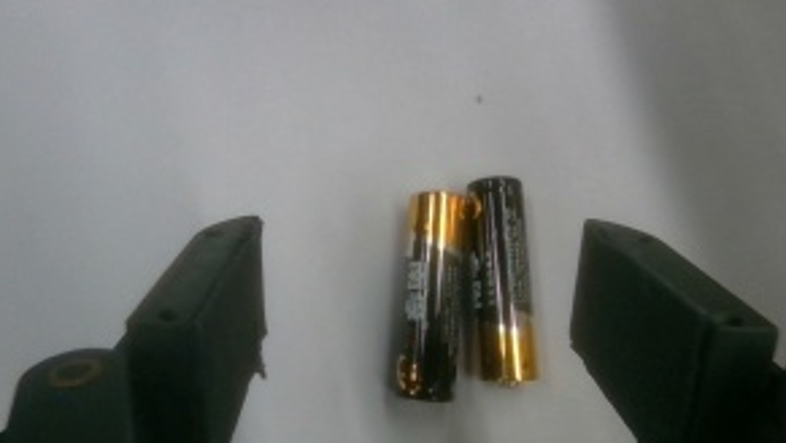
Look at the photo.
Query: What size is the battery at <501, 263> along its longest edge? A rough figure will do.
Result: approx. 2 inches
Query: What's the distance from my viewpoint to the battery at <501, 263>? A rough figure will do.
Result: approx. 5 inches
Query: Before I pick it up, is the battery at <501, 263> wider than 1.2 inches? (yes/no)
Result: no
